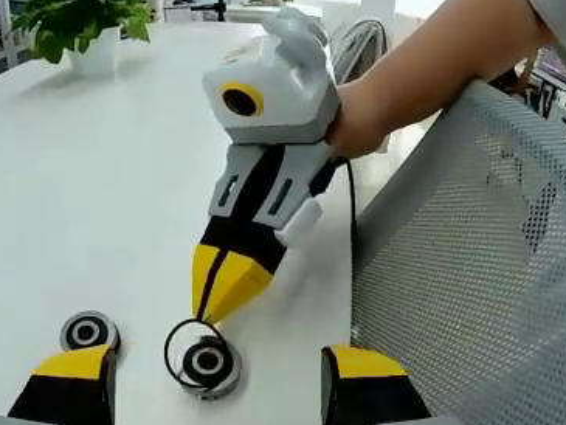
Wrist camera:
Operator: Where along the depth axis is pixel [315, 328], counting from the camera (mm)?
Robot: 236mm.
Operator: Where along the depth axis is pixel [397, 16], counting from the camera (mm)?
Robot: 4425mm.
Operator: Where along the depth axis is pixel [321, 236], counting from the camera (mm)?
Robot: 316mm.
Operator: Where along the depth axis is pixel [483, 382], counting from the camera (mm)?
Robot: 155mm.
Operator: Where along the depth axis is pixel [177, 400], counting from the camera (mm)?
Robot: 177mm.
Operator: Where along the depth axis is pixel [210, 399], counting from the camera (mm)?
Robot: 181mm.
